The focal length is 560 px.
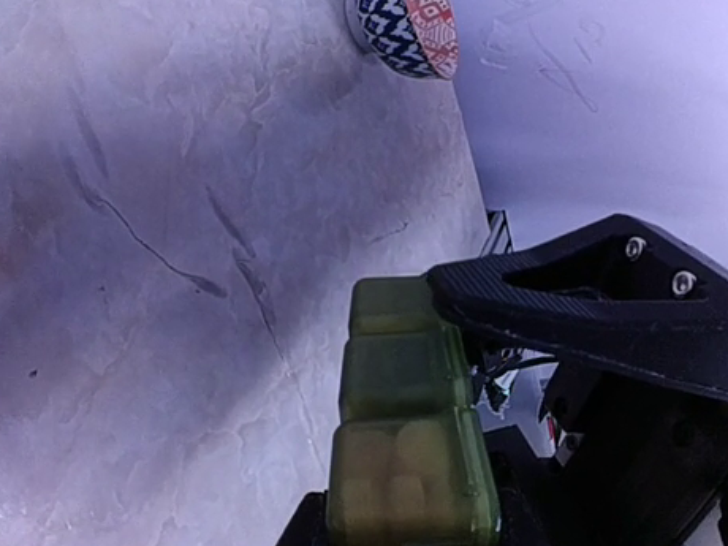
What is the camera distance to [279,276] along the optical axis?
0.875 ft

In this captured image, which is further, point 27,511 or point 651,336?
point 27,511

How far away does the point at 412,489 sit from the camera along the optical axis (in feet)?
0.258

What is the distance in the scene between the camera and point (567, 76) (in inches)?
24.13

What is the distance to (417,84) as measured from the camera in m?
0.482

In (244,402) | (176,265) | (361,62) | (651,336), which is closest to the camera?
(651,336)

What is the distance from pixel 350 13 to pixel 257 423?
277 millimetres

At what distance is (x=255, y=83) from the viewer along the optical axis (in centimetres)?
26.4

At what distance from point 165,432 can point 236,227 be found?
9.5cm

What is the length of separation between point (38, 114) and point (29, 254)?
0.147 ft

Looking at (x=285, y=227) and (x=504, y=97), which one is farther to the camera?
(x=504, y=97)

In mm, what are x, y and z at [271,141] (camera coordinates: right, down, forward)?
(-47, -65, 272)

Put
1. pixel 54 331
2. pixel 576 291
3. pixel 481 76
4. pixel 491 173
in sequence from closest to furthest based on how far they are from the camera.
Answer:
pixel 576 291
pixel 54 331
pixel 481 76
pixel 491 173

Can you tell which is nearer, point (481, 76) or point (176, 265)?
point (176, 265)

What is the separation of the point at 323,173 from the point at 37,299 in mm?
193

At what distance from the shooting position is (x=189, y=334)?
0.683 ft

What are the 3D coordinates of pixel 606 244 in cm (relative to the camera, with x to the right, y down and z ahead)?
(6.1, -0.7, 13.2)

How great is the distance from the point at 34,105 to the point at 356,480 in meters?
0.151

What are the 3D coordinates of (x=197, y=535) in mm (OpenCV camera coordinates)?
(-65, 101, 193)

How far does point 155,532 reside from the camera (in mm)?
176

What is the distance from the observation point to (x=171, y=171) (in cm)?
20.8

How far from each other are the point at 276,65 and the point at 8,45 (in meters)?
0.160

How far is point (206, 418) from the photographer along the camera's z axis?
211mm
